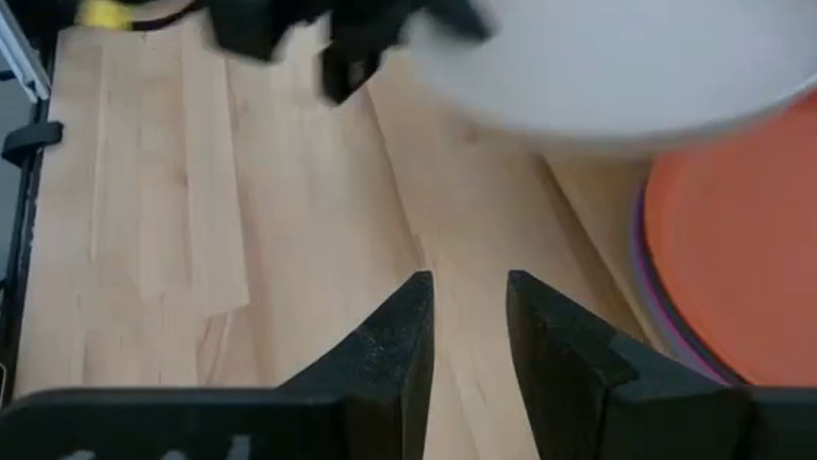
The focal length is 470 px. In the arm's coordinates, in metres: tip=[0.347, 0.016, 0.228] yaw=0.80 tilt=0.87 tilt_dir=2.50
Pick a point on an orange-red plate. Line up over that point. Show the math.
Orange-red plate: pixel (771, 206)
Spot straight below the gripper: (499, 403)
Gap right in the picture ≈ 0.168 m
Gap up in the picture ≈ 0.097 m
Picture right, in the arm's axes = (cos(yaw), sin(yaw)) = (cos(0.80), sin(0.80)) = (0.697, 0.717)
Picture up, in the arm's axes = (-sin(yaw), cos(yaw)) = (-0.717, 0.697)
Move = gap right * picture right + gap up * picture up = 0.168 * (0.697, 0.717) + 0.097 * (-0.717, 0.697) = (0.048, 0.188) m
New position = tip + move = (0.347, 0.016) + (0.048, 0.188) = (0.395, 0.204) m
Distance to move = sqrt(0.048^2 + 0.188^2) = 0.194 m
Already lined up (within 0.02 m)? 0.194 >= 0.02, so no
